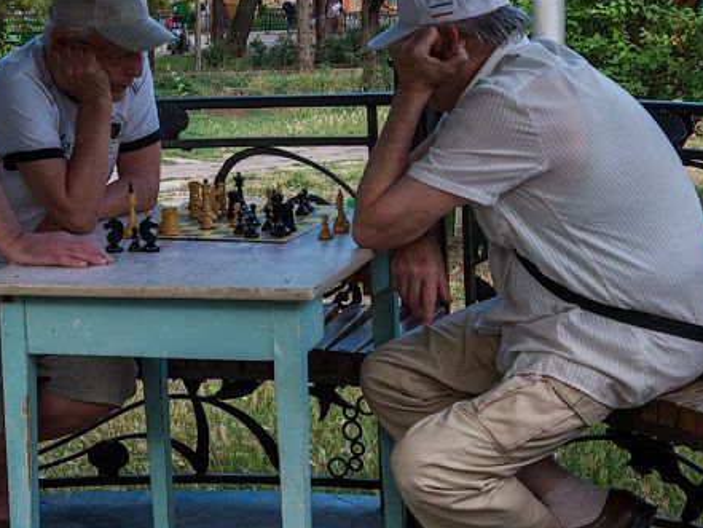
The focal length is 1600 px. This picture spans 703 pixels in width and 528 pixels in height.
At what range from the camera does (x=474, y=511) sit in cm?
341

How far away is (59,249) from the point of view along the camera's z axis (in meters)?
3.36

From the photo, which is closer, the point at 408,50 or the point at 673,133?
the point at 408,50

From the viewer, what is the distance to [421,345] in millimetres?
3791

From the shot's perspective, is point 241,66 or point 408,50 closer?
point 408,50

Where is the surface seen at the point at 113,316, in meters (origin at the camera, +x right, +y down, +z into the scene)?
(-0.48, 0.11, 3.20)

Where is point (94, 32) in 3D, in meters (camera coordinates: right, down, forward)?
(-0.60, -0.54, 3.70)

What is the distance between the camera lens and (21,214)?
390 centimetres

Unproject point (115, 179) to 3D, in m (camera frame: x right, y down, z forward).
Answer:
(-0.62, -0.22, 4.17)

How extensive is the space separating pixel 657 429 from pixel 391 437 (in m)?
0.76

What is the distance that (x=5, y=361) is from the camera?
325cm

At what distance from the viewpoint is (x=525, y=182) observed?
3.36m

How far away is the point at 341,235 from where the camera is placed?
376 cm

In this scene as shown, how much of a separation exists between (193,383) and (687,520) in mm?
1359

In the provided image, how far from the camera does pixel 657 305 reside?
338 centimetres

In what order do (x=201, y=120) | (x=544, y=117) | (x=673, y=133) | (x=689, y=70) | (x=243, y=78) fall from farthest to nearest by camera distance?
(x=243, y=78) → (x=201, y=120) → (x=689, y=70) → (x=673, y=133) → (x=544, y=117)

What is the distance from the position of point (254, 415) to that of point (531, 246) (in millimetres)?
3782

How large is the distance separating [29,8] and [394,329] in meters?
16.3

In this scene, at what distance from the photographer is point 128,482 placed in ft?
16.2

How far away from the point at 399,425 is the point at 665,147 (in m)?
0.92

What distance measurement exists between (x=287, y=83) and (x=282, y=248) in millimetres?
25130

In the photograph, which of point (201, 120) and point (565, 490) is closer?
point (565, 490)

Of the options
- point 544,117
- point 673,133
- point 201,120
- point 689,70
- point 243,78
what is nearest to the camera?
point 544,117
